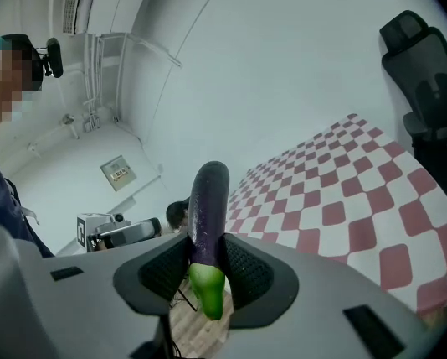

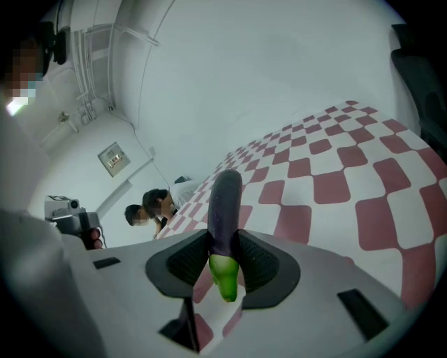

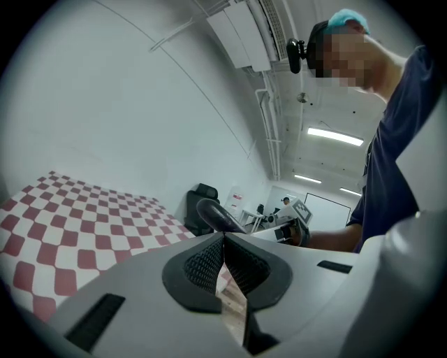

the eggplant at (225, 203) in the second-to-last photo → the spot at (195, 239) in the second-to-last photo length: 4.6 centimetres
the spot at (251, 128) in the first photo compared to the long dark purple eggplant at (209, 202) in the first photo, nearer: the long dark purple eggplant at (209, 202) in the first photo
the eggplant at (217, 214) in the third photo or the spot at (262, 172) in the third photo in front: the eggplant at (217, 214) in the third photo
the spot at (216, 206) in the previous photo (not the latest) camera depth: 10.9 centimetres
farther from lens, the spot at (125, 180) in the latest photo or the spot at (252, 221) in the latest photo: the spot at (252, 221) in the latest photo
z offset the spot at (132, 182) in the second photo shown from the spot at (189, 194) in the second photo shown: 77.9 centimetres
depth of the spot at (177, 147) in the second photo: 135.4 centimetres
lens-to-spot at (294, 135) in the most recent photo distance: 304.5 centimetres
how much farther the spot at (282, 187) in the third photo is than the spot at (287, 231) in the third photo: 469.7 centimetres
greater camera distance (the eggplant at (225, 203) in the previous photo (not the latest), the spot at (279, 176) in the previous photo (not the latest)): the spot at (279, 176) in the previous photo (not the latest)
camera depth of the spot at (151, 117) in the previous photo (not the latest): 117.7 centimetres
